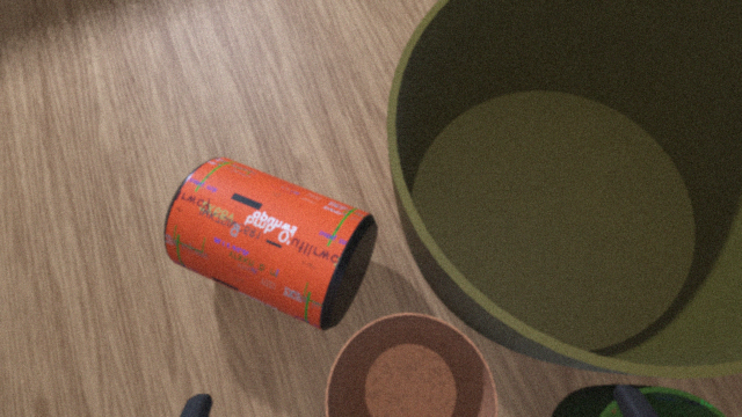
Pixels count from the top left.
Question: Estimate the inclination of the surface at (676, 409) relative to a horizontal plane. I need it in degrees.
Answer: 88°

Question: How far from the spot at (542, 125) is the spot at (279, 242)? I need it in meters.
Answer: 0.21 metres

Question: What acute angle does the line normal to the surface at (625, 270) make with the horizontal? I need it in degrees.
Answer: 90°

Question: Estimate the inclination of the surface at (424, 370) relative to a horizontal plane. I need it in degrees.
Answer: 0°

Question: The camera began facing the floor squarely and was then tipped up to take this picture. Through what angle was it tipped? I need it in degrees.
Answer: 19°

